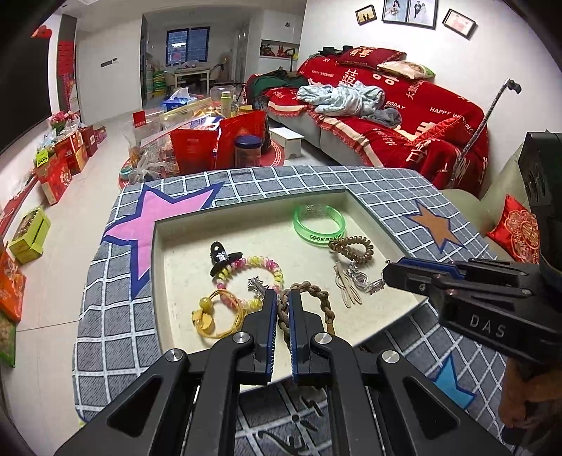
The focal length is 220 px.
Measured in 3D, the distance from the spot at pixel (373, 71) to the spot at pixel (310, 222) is 205 centimetres.
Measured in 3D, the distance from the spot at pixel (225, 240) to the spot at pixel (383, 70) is 206 centimetres.
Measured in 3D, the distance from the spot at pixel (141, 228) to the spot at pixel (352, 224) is 32 centimetres.
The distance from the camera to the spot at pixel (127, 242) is 25 centimetres.
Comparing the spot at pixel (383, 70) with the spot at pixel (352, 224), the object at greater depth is the spot at pixel (383, 70).
